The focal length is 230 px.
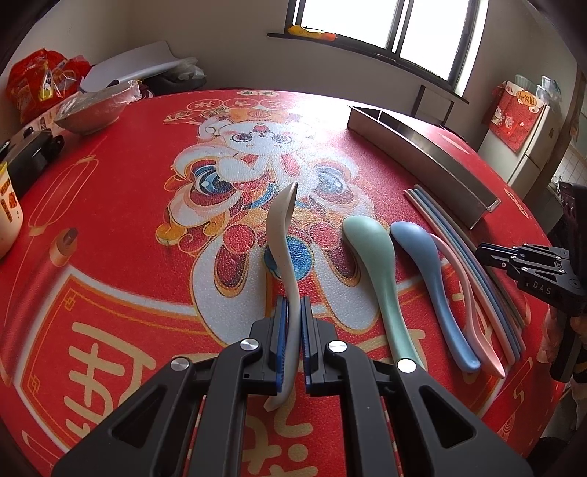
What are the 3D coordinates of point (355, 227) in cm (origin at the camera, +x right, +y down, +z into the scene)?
(4.8, -1.3, 16.6)

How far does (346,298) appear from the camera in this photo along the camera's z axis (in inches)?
5.62

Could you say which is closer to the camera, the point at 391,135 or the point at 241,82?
the point at 391,135

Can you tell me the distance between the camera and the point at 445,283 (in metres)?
0.16

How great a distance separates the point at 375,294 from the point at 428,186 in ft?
0.68

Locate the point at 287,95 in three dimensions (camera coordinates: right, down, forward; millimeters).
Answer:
(-11, -359, 460)

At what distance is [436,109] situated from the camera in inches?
47.39

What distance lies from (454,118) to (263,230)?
1.99 m

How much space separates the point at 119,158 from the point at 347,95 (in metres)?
1.32

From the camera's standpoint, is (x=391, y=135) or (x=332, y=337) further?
(x=391, y=135)

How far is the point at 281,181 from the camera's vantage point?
0.705 feet

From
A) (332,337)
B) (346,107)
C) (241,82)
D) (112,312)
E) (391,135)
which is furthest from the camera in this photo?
(241,82)

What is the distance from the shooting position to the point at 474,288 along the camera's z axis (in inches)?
6.24

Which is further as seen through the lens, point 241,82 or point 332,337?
point 241,82

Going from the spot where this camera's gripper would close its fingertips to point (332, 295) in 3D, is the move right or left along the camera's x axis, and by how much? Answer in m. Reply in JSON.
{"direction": "right", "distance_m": 0.027}

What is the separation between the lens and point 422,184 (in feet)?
0.88

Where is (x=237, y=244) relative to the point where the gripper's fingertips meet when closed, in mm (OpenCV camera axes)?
(-38, -34, 28)

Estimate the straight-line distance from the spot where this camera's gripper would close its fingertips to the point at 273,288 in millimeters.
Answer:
16

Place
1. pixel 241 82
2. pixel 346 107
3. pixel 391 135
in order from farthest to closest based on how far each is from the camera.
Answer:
pixel 241 82 → pixel 346 107 → pixel 391 135

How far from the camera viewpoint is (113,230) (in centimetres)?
14.7

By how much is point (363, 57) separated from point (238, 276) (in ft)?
4.69

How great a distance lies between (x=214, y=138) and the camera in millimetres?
261

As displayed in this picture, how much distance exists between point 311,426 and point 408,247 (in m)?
0.15

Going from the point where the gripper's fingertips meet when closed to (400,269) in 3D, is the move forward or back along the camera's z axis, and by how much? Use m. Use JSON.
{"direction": "forward", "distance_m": 0.035}

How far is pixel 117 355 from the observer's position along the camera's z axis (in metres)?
0.09

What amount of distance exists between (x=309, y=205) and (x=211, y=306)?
119 millimetres

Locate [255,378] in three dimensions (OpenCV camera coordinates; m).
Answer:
(-0.012, 0.044, 0.064)
